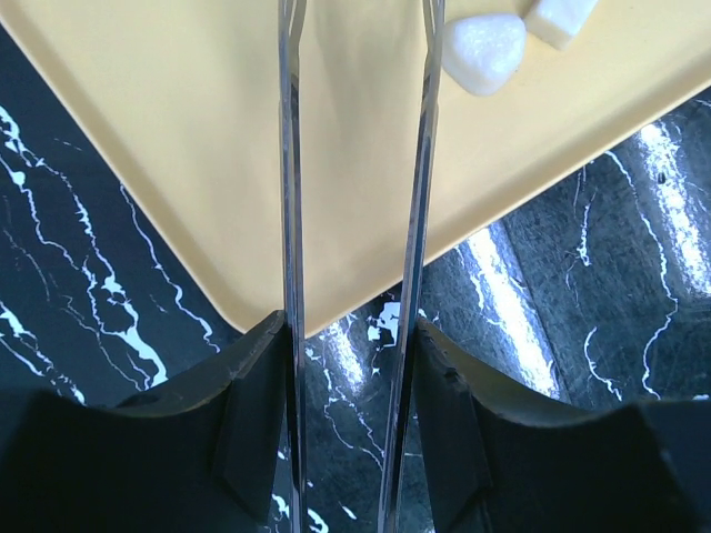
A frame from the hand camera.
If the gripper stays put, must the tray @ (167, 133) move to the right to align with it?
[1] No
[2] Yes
2
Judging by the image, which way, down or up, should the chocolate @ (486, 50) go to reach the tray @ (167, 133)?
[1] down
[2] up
1
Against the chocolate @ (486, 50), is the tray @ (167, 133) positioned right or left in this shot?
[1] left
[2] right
1
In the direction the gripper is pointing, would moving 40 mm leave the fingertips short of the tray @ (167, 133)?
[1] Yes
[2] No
1
